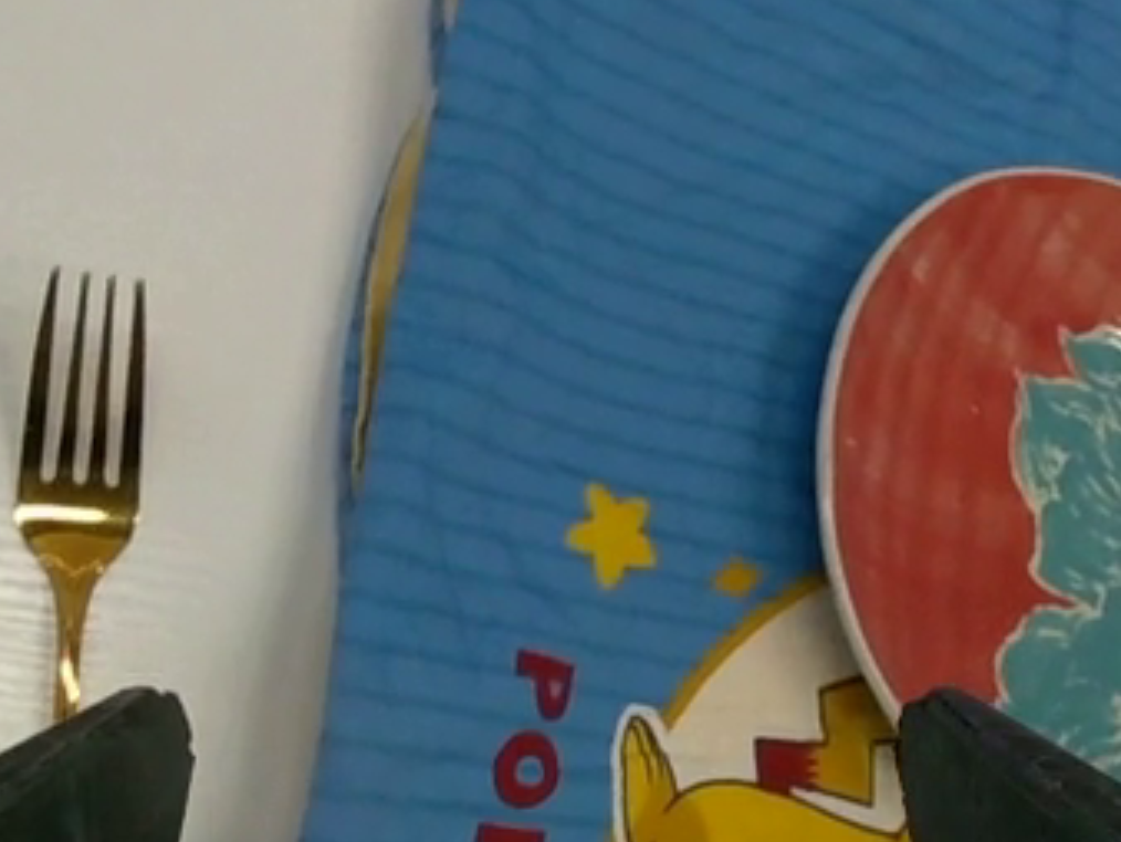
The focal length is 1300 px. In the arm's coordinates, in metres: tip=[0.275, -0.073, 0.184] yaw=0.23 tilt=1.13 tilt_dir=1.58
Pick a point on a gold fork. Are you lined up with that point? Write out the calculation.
Gold fork: pixel (71, 518)
Going straight down, the gripper lands at: (267, 764)
Gap right in the image ≈ -0.047 m
Gap up in the image ≈ 0.055 m
Image right, in the arm's axes = (cos(yaw), sin(yaw)) = (cos(0.23), sin(0.23)) = (0.974, 0.228)
Image up, in the arm's axes = (-sin(yaw), cos(yaw)) = (-0.228, 0.974)
Move = gap right * image right + gap up * image up = -0.047 * (0.974, 0.228) + 0.055 * (-0.228, 0.974) = (-0.058, 0.043) m
Target = tip + move = (0.275, -0.073) + (-0.058, 0.043) = (0.217, -0.030) m
Length of the move = sqrt((-0.058)^2 + 0.043^2) = 0.072 m
Lined up (within 0.02 m)? 0.072 >= 0.02, so no
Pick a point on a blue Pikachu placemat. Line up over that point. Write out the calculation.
Blue Pikachu placemat: pixel (764, 14)
Going straight down, the gripper lands at: (267, 764)
Gap right in the image ≈ 0.132 m
Gap up in the image ≈ 0.219 m
Image right, in the arm's axes = (cos(yaw), sin(yaw)) = (cos(0.23), sin(0.23)) = (0.974, 0.228)
Image up, in the arm's axes = (-sin(yaw), cos(yaw)) = (-0.228, 0.974)
Move = gap right * image right + gap up * image up = 0.132 * (0.974, 0.228) + 0.219 * (-0.228, 0.974) = (0.079, 0.243) m
Target = tip + move = (0.275, -0.073) + (0.079, 0.243) = (0.354, 0.170) m
Length of the move = sqrt(0.079^2 + 0.243^2) = 0.256 m
Lined up to begin with (within 0.02 m)? 0.256 >= 0.02, so no
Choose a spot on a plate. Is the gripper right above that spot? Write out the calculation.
Plate: pixel (1089, 528)
Going straight down, the gripper lands at: (267, 764)
Gap right in the image ≈ 0.254 m
Gap up in the image ≈ 0.075 m
Image right, in the arm's axes = (cos(yaw), sin(yaw)) = (cos(0.23), sin(0.23)) = (0.974, 0.228)
Image up, in the arm's axes = (-sin(yaw), cos(yaw)) = (-0.228, 0.974)
Move = gap right * image right + gap up * image up = 0.254 * (0.974, 0.228) + 0.075 * (-0.228, 0.974) = (0.230, 0.131) m
Target = tip + move = (0.275, -0.073) + (0.230, 0.131) = (0.505, 0.058) m
Length of the move = sqrt(0.230^2 + 0.131^2) = 0.265 m
Lined up (within 0.02 m)? 0.265 >= 0.02, so no
